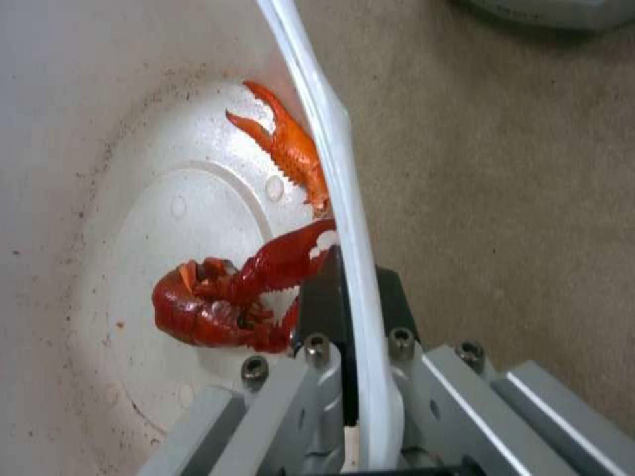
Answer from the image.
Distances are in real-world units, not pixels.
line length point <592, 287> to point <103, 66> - 72.0 centimetres
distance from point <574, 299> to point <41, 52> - 74.0 centimetres
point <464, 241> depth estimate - 65.6 centimetres
